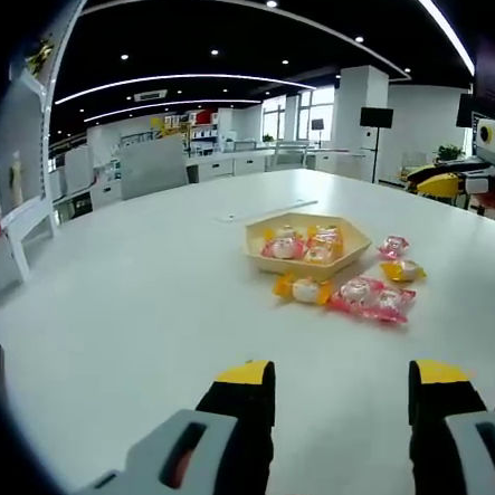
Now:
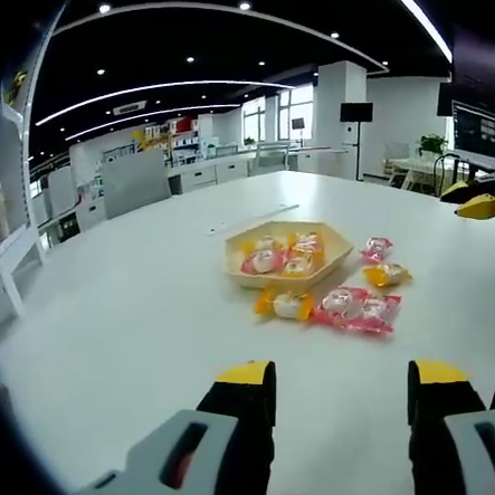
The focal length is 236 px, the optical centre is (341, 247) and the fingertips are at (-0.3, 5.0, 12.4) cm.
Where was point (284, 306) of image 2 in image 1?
[303, 290]
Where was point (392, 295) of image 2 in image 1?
[407, 290]
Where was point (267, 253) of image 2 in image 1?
[288, 240]
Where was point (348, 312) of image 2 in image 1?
[364, 300]
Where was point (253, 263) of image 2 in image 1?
[273, 249]
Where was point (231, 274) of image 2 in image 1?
[252, 256]
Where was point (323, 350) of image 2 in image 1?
[337, 337]
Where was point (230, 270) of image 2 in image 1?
[251, 253]
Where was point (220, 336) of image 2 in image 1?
[236, 316]
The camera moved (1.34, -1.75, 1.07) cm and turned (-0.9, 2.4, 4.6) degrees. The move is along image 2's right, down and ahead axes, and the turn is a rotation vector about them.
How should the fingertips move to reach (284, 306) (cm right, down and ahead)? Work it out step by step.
In image 1: (303, 290)
Lens distortion: too large to triangulate
Estimated depth ≈ 25.8 cm
Right of the camera ≈ -6.5 cm
Down from the camera ≈ 6.7 cm
Offset = (right, down, depth) - fingertips = (-6.5, 6.7, 25.8) - (-0.3, 5.0, 12.4) = (-6.2, 1.7, 13.4) cm
Between the fingers? no
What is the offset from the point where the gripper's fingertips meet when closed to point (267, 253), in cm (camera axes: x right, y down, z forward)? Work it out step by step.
In image 1: (288, 240)
Lens distortion: small
With the camera's turn undone = (288, 240) rotated by (0.9, -2.4, -4.6) degrees = (277, 241)
Shift in y = 241 - 253 = -12 px
Pixels from centre = 241 - 247 = -6 px
Depth = (focal length * move down - pixels from centre * move ahead) / shift = (236 * (-1.75) - (-6) * 1.07) / (-12) = (-413 - (-6.42)) / (-12) = -406.58 / (-12) = 33.9 cm
Right of the camera ≈ -11.0 cm
Down from the camera ≈ 0.8 cm
Offset = (right, down, depth) - fingertips = (-11.0, 0.8, 33.9) - (-0.3, 5.0, 12.4) = (-10.7, -4.2, 21.5) cm
Between the fingers? no
